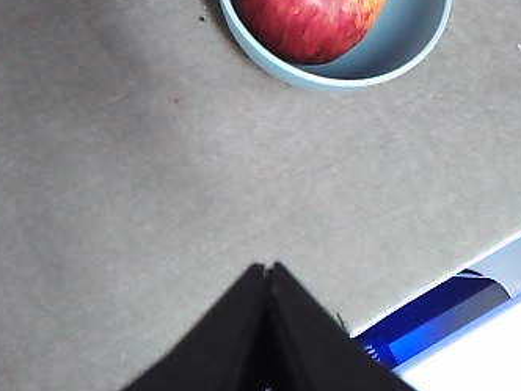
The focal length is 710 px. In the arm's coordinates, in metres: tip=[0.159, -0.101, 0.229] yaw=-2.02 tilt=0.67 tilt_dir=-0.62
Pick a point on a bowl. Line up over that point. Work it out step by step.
Bowl: at (419, 24)
Going straight down, the gripper lands at: (203, 336)
Offset right in the picture: about 0.102 m
Offset up in the picture: about 0.150 m
Picture right, in the arm's axes = (cos(yaw), sin(yaw)) = (cos(-2.02), sin(-2.02)) = (-0.434, -0.901)
Picture up, in the arm's axes = (-sin(yaw), cos(yaw)) = (0.901, -0.434)
Move = offset right * picture right + offset up * picture up = 0.102 * (-0.434, -0.901) + 0.150 * (0.901, -0.434) = (0.091, -0.157) m
New position = tip + move = (0.159, -0.101) + (0.091, -0.157) = (0.250, -0.258) m
Distance to move = sqrt(0.091^2 + (-0.157)^2) = 0.181 m
Lined up to begin with (within 0.02 m)? 0.181 >= 0.02, so no
